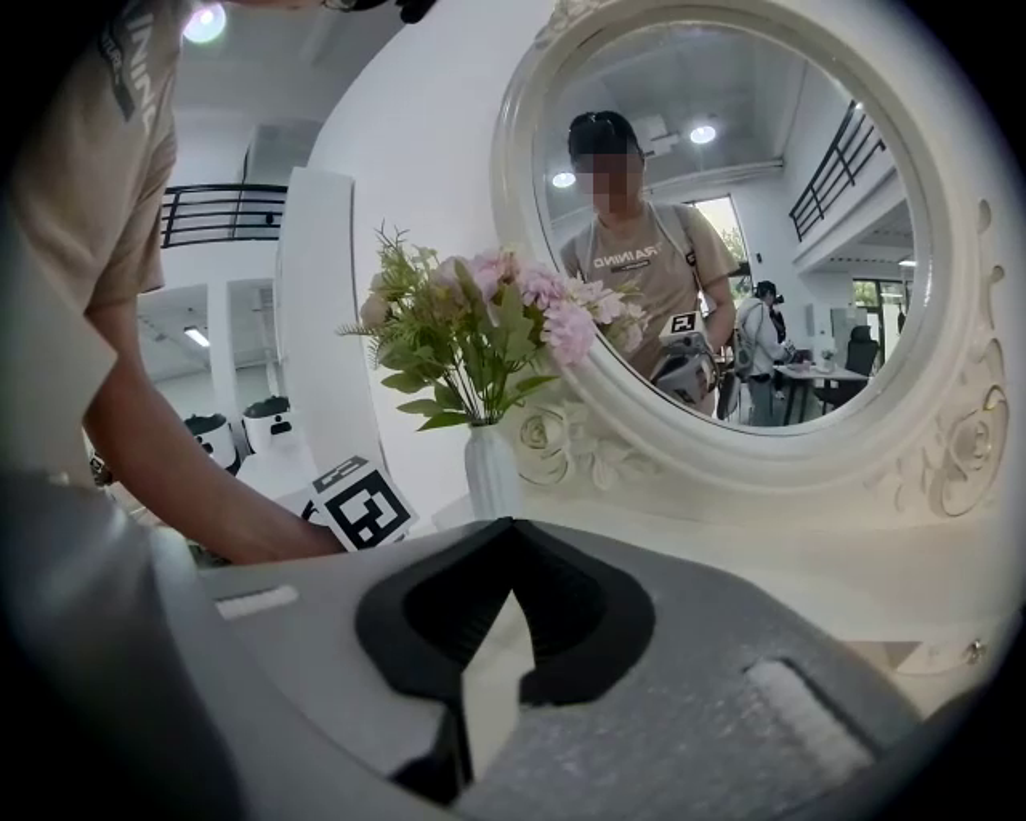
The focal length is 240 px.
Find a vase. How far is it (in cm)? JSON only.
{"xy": [497, 497], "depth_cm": 24.7}
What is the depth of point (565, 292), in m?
0.167
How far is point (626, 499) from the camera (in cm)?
25.3
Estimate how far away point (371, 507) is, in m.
0.172
